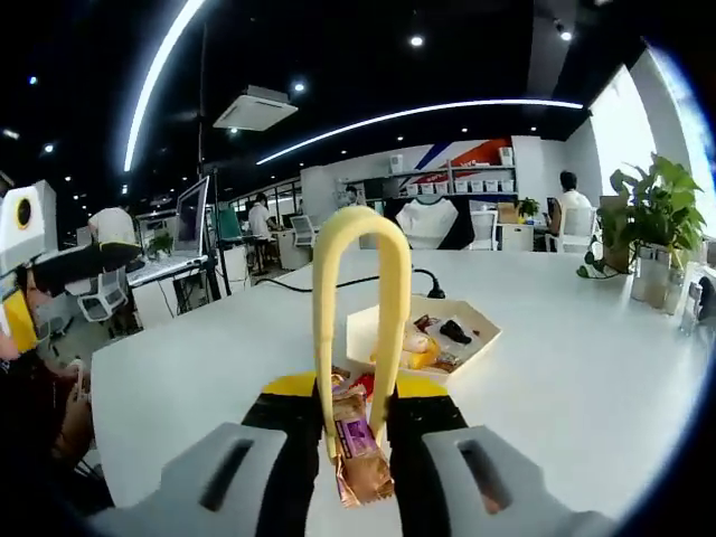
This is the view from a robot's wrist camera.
**Question:** From the camera, how far is the pale hexagonal tray at pixel [360, 338]?
Options: 65 centimeters | 32 centimeters
**Answer:** 32 centimeters

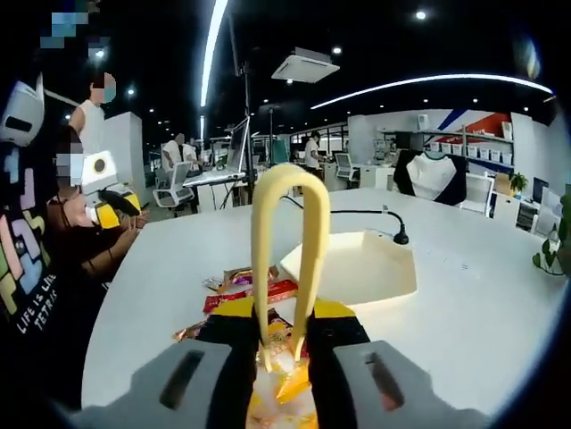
**Question:** From the camera, how far is the surface at [426, 243]?
Options: 8 centimeters | 67 centimeters | 17 centimeters | 34 centimeters
**Answer:** 34 centimeters

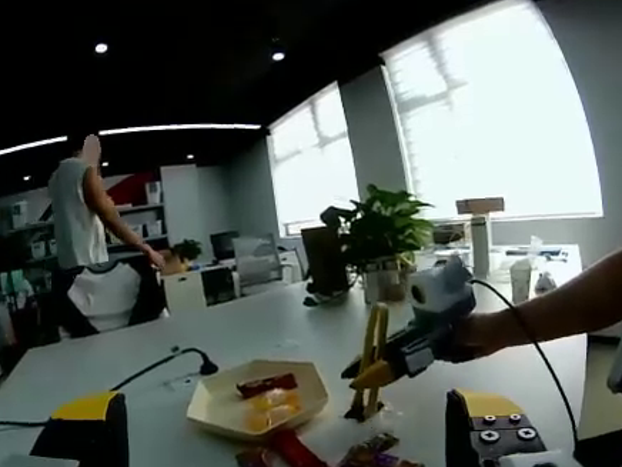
**Question:** From the camera, how far is the surface at [401, 94]?
Options: 255 centimeters | 536 centimeters
**Answer:** 255 centimeters

